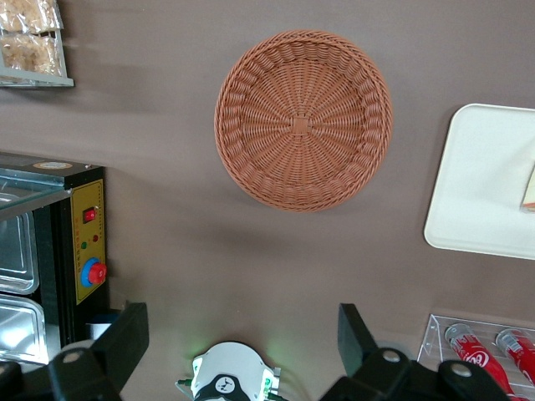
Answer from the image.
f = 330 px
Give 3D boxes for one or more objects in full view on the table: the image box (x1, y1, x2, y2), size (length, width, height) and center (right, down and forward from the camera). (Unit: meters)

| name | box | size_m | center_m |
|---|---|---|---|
| round wicker basket | [215, 30, 392, 212] | [0.283, 0.283, 0.059] | [0.058, -0.129, 0.563] |

